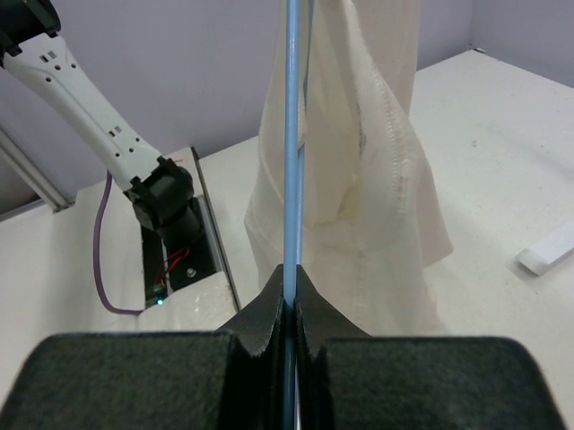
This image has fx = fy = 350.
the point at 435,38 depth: 0.85 metres
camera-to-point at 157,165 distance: 0.47 metres
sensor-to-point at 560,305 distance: 0.39 metres
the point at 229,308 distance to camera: 0.48 metres
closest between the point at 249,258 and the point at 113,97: The point at 249,258
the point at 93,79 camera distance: 0.65 metres
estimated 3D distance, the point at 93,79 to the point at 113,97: 0.04 metres
